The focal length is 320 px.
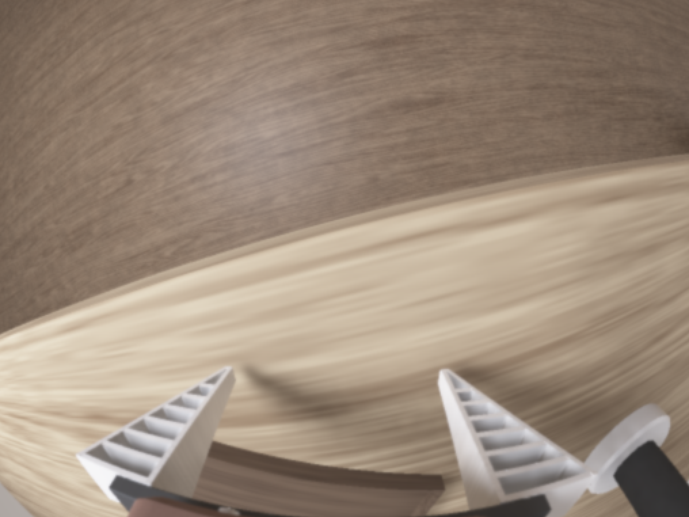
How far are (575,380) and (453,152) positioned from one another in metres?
0.899

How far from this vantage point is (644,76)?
2.472ft

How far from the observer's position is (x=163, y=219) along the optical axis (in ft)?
3.203

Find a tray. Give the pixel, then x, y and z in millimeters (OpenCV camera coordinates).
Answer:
(311,495), at (-22, 143, 152)

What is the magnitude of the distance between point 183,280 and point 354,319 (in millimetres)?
71

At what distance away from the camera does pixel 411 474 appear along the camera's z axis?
0.148m

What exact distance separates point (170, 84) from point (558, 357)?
118.8cm

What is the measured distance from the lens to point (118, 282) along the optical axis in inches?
41.24

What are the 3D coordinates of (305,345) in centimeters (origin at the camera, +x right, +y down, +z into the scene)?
(-1.6, 3.5, 12.4)

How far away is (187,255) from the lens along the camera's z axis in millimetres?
1013

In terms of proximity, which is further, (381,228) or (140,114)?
(140,114)

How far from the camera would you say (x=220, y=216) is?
3.196 feet

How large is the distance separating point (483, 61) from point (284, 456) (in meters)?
1.113

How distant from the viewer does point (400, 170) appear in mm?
929

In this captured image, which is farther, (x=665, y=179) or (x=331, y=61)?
(x=331, y=61)

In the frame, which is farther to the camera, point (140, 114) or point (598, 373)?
point (140, 114)

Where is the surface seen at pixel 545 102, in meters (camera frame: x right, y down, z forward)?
(0.686, -0.549, 0.841)

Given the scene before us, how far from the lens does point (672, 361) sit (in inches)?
5.18
